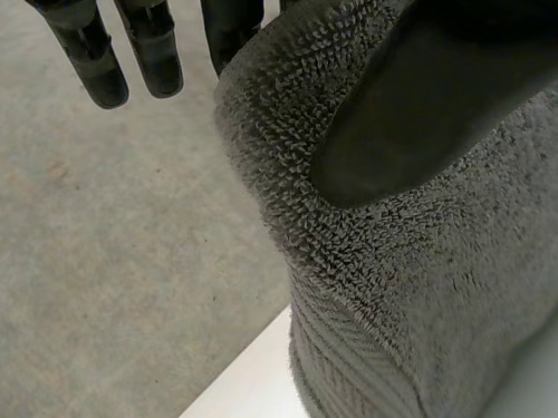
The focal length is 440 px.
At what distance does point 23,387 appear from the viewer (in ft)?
2.119

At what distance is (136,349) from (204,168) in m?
0.310

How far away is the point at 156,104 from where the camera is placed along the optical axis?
0.724 m

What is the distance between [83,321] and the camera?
0.674 meters

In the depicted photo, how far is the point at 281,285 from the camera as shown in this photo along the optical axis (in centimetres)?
76.7

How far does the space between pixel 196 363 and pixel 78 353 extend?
180mm

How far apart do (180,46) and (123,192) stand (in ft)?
0.857

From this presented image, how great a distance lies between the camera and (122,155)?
27.72 inches

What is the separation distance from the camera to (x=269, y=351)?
65.8 centimetres

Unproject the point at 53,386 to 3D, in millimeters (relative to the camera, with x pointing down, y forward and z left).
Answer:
(266, 657, 338)

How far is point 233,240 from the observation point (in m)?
0.748

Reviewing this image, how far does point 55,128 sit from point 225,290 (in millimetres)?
367

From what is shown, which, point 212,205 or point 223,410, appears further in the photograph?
point 212,205

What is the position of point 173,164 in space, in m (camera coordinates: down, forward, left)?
(-0.073, 0.727, 0.172)

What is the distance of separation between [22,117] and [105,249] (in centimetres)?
23.0

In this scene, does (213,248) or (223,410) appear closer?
(223,410)

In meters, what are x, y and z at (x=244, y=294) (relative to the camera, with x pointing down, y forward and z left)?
(0.147, 0.748, 0.058)

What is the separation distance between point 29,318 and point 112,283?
123mm

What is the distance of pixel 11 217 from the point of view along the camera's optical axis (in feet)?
2.148

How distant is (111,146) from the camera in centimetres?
70.1
